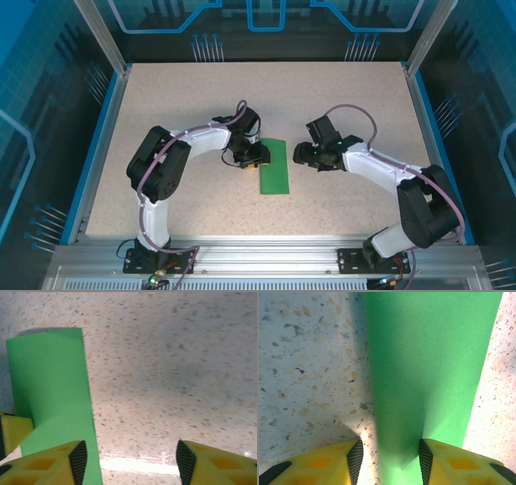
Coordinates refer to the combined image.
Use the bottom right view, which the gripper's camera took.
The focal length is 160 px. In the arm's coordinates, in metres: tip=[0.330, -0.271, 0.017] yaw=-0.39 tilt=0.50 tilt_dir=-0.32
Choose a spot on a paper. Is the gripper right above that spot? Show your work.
Paper: pixel (428, 364)
Going straight down, the gripper lands at: (387, 443)
Error right in the picture ≈ 0.024 m
Error up in the picture ≈ 0.046 m
Picture right, in the arm's axes = (cos(yaw), sin(yaw)) = (cos(-0.39), sin(-0.39)) = (0.925, -0.380)
Picture up, in the arm's axes = (-sin(yaw), cos(yaw)) = (0.380, 0.925)
Move = error right × picture right + error up × picture up = 0.024 × (0.925, -0.380) + 0.046 × (0.380, 0.925) = (0.040, 0.033) m
Goal = tip + move = (0.330, -0.271) + (0.040, 0.033) = (0.370, -0.238) m
Distance to move = √(0.040² + 0.033²) = 0.052 m
Lined up (within 0.02 m)? 0.052 ≥ 0.02, so no
